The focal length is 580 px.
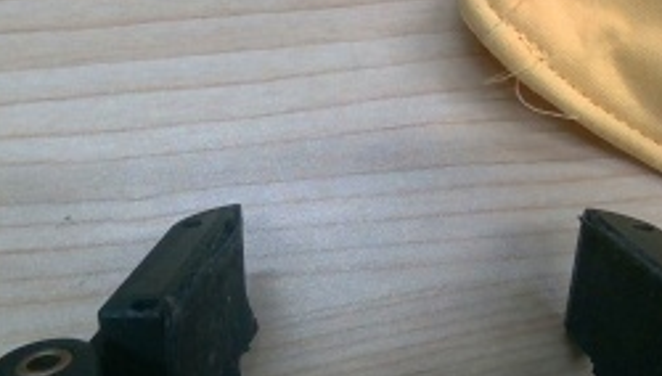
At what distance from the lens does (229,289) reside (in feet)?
0.27

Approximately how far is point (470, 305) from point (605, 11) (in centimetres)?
5.9

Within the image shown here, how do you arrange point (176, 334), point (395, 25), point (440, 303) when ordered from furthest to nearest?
point (395, 25)
point (440, 303)
point (176, 334)

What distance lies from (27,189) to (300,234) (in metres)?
0.06

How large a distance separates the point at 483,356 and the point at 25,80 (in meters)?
0.11

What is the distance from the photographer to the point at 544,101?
0.12m

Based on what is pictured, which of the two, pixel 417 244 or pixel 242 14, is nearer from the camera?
pixel 417 244

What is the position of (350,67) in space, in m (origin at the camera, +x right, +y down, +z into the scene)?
(0.005, -0.027, 0.130)

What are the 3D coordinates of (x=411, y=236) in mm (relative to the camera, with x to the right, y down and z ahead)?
(16, 10, 111)

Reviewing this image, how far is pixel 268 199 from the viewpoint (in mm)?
115

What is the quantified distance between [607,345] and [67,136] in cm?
11.0

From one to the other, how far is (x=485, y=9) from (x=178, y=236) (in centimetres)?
7.1

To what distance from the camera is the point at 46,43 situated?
0.14m

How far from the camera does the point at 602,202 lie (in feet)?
0.37

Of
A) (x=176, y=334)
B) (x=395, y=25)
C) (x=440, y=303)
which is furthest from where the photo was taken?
(x=395, y=25)

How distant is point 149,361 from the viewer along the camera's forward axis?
0.209 feet

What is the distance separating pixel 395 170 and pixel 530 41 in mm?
35

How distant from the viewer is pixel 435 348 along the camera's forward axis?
100mm

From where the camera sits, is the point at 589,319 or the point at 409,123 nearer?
the point at 589,319

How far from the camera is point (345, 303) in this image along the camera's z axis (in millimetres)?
105

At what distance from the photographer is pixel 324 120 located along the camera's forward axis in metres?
0.12

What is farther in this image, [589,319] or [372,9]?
[372,9]

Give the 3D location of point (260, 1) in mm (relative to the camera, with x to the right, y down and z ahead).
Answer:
(-16, -44, 139)
